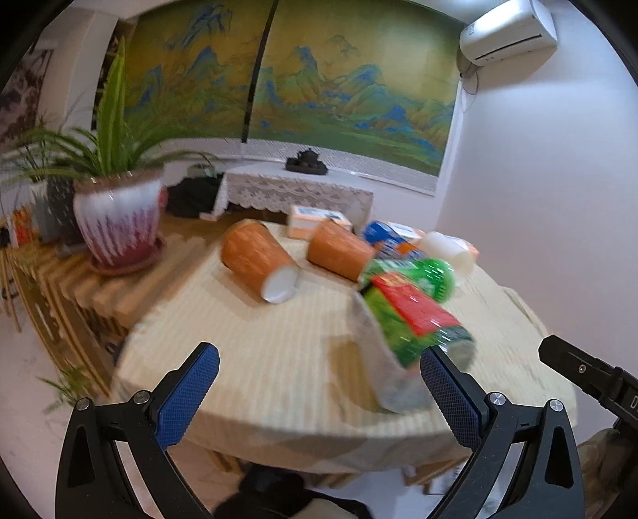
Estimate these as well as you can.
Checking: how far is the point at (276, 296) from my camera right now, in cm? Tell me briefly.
Roughly 27.5 cm from the viewpoint.

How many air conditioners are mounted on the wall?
There is one air conditioner on the wall.

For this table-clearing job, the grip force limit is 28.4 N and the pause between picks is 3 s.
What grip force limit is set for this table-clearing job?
The grip force limit is 28.4 N.

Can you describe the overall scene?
A round table with a pale, striped cloth holds a cluster of items, including orange-brown paper cups and brightly coloured packages. Behind it are a small lace-covered table and window blinds painted with green and blue mountains. Plants stand on a wooden rack to the left, and two dark gripper jaws reach in from the bottom.

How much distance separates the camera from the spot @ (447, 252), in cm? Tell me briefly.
About 37.6 cm from the camera.

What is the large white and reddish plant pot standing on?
It is standing on a saucer on a slatted wooden stand.

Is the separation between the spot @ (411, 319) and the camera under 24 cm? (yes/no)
yes

